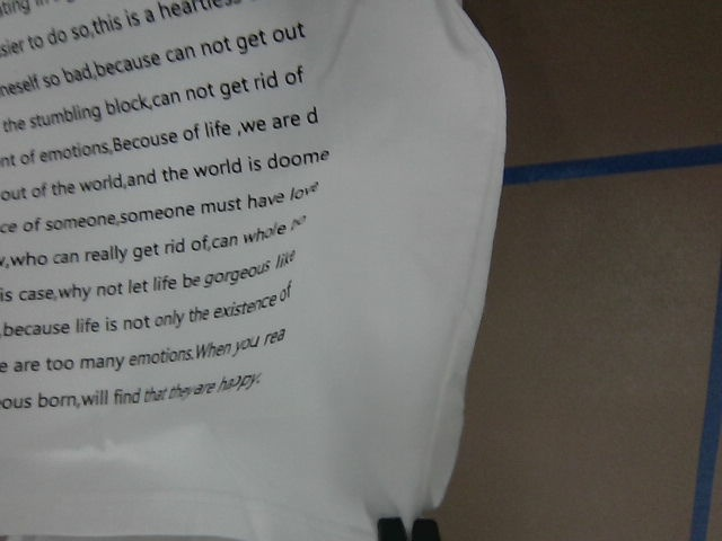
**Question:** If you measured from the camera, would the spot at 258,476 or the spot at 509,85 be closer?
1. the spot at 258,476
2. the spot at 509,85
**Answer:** 1

